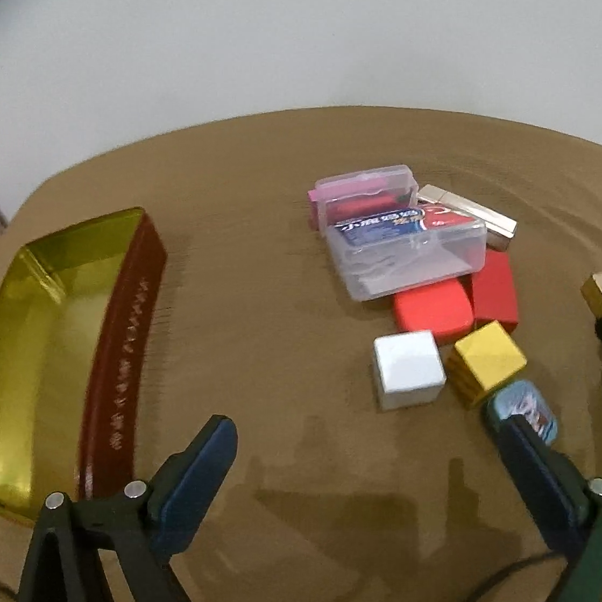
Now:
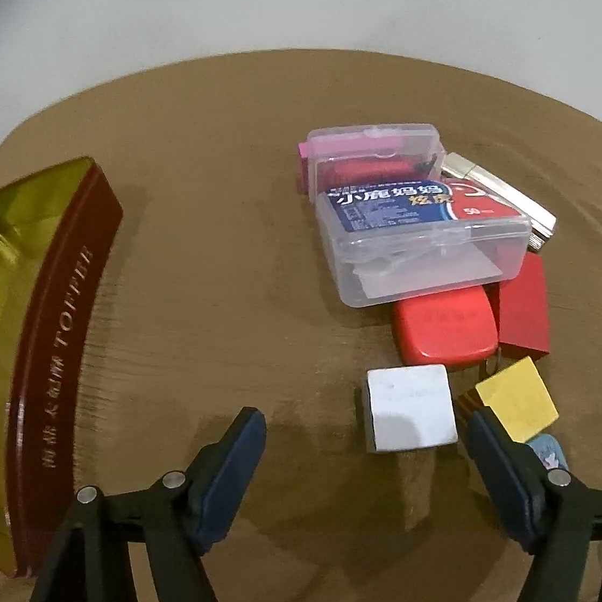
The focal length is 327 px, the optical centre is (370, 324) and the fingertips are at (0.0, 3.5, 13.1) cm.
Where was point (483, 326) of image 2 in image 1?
[461, 307]
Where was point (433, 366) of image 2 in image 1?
[422, 333]
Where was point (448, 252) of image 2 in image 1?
[424, 254]
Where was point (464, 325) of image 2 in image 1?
[446, 307]
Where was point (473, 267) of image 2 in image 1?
[447, 265]
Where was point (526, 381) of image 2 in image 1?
[496, 338]
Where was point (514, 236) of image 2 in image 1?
[472, 237]
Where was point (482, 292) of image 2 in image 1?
[458, 282]
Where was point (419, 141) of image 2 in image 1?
[398, 178]
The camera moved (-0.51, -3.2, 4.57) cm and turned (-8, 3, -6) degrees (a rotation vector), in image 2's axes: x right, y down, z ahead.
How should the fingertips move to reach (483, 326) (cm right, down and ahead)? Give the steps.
Same point in image 1: (461, 307)
Lens distortion: small
Corrected for the turn = (461, 307) rotated by (8, -3, 6) degrees = (448, 270)
Shift in y = 270 - 326 = -56 px
Pixels from centre = 270 - 324 = -54 px
Depth = (focal length × move down - pixels from centre × move ahead) / shift = (327 × (-3.2) - (-54) × 4.57) / (-56) = (-1046.4 - (-246.78)) / (-56) = -799.62 / (-56) = 14.3 cm
Right of the camera ≈ 5.2 cm
Down from the camera ≈ 0.1 cm
Offset = (right, down, depth) - fingertips = (5.2, 0.1, 14.3) - (0.0, 3.5, 13.1) = (5.2, -3.4, 1.2) cm
If I closed now, would that point be between the fingertips? no
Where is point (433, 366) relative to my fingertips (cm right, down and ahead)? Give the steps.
Same point in image 1: (422, 333)
Lens distortion: small
Corrected for the turn = (422, 333) rotated by (8, -3, 6) degrees = (406, 292)
Shift in y = 292 - 366 = -74 px
Pixels from centre = 292 - 324 = -32 px
Depth = (focal length × move down - pixels from centre × move ahead) / shift = (327 × (-3.2) - (-32) × 4.57) / (-74) = (-1046.4 - (-146.24)) / (-74) = -900.16 / (-74) = 12.2 cm
Right of the camera = (x - centre x) × depth / focal length = (433 - 370) × 12.2 / 327 = 2.4 cm
Down from the camera = (y - centre y) × depth / focal length = (366 - 324) × 12.2 / 327 = 1.6 cm
Offset = (right, down, depth) - fingertips = (2.4, 1.6, 12.2) - (0.0, 3.5, 13.1) = (2.4, -1.9, -0.9) cm
If I closed now, would that point be between the fingertips? no
